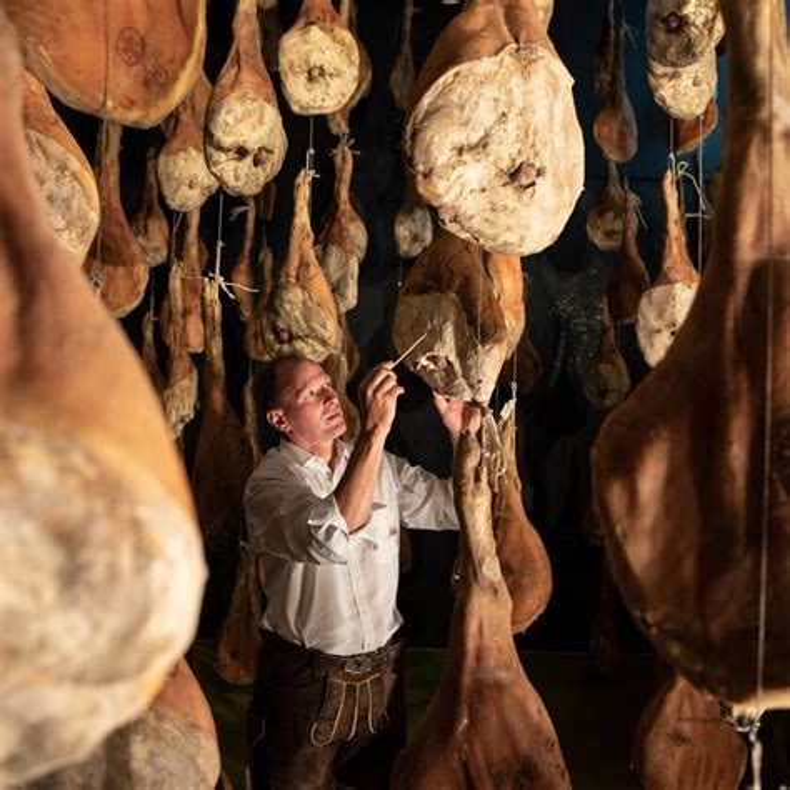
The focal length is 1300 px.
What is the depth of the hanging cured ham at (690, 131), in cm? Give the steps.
Opposite edges: (670, 140), (718, 118)
Actual size ≈ 15.6 cm
Size in pixels = √((718 - 670)² + (140 - 118)²) = 53 px
Depth = focal length · actual size / size in pixels = 1300 · 15.6 / 53 = 382.6 cm
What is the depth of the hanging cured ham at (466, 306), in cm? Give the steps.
Opposite edges: (483, 249), (431, 388)
Actual size ≈ 29.1 cm
Size in pixels = √((483 - 431)² + (388 - 249)²) = 148 px
Depth = focal length · actual size / size in pixels = 1300 · 29.1 / 148 = 255.6 cm
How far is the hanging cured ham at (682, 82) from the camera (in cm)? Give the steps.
Opposite edges: (714, 49), (670, 116)
Actual size ≈ 20.2 cm
Size in pixels = √((714 - 670)² + (116 - 49)²) = 80 px
Depth = focal length · actual size / size in pixels = 1300 · 20.2 / 80 = 328.2 cm
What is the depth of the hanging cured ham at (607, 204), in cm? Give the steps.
Opposite edges: (608, 161), (602, 250)
Actual size ≈ 35.2 cm
Size in pixels = √((608 - 602)² + (250 - 161)²) = 89 px
Depth = focal length · actual size / size in pixels = 1300 · 35.2 / 89 = 514.2 cm
